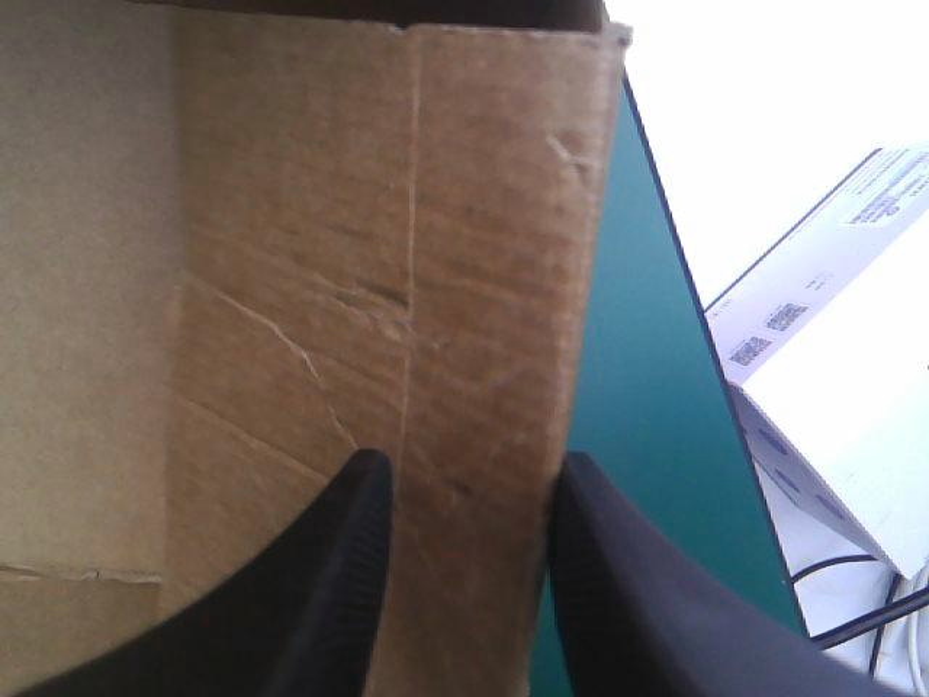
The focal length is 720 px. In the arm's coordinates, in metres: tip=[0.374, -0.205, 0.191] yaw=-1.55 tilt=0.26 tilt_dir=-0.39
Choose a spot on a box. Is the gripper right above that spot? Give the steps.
Box: pixel (820, 333)
Going straight down, the gripper lands at: (470, 503)
Gap right in the image ≈ 0.142 m
Gap up in the image ≈ 0.011 m
Image right, in the arm's axes = (cos(yaw), sin(yaw)) = (cos(-1.55), sin(-1.55)) = (0.021, -1.000)
Image up, in the arm's axes = (-sin(yaw), cos(yaw)) = (1.000, 0.021)
Move = gap right × image right + gap up × image up = 0.142 × (0.021, -1.000) + 0.011 × (1.000, 0.021) = (0.014, -0.142) m
Target = tip + move = (0.374, -0.205) + (0.014, -0.142) = (0.388, -0.347) m
Distance to move = √(0.014² + (-0.142)²) = 0.143 m
Lined up (within 0.02 m)? 0.143 ≥ 0.02, so no
